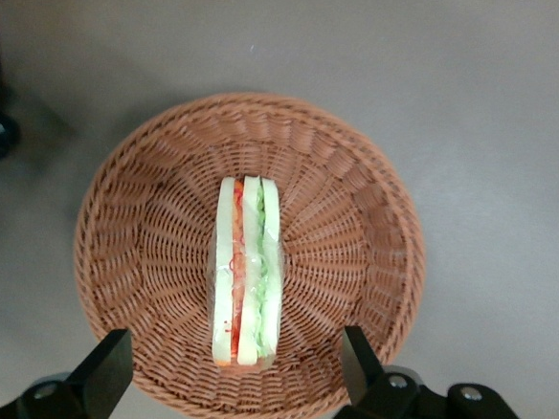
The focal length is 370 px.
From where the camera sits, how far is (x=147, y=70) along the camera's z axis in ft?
1.10

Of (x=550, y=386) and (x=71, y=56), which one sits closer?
(x=71, y=56)

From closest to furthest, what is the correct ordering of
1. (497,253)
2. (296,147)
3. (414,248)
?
(414,248), (296,147), (497,253)

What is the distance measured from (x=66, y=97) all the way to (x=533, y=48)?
424mm

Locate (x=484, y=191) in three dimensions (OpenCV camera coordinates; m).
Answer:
(0.195, -0.017, 0.347)

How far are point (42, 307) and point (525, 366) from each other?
1.637 feet

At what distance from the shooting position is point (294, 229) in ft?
1.11

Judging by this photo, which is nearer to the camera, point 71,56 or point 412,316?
point 412,316

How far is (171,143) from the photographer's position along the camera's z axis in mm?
309

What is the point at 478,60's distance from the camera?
32.7 cm

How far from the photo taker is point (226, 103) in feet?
0.93

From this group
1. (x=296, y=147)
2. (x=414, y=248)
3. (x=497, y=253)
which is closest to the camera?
(x=414, y=248)

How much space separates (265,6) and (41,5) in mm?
197

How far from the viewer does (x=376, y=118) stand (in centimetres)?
33.8

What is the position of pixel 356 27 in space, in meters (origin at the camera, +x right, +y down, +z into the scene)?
(0.068, -0.161, 0.325)

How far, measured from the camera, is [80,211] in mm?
305

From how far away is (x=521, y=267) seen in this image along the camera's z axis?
0.36 m

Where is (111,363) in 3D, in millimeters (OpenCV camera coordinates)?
(-57, 53, 127)

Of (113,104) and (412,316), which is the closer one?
(412,316)

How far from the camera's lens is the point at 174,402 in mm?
333

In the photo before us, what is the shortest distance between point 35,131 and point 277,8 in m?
0.25

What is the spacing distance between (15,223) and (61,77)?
0.485ft

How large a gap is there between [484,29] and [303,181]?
0.21m
